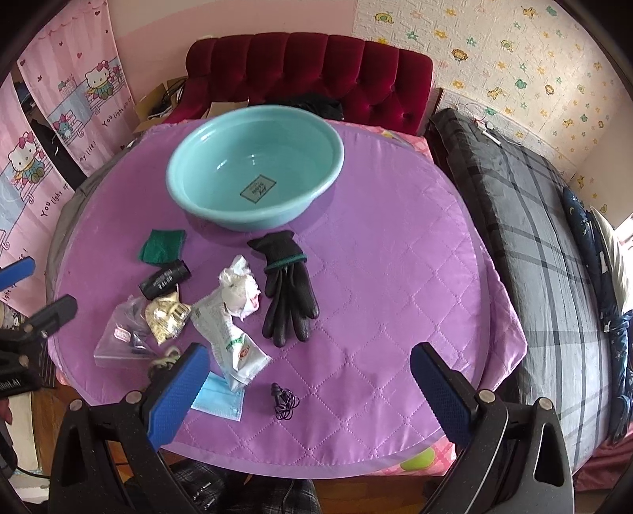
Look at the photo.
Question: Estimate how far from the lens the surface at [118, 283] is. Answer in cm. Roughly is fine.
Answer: 32 centimetres

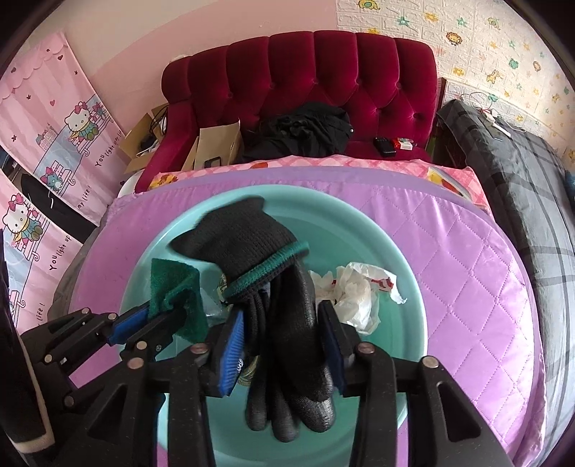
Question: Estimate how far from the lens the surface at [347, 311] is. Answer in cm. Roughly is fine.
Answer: 14 centimetres

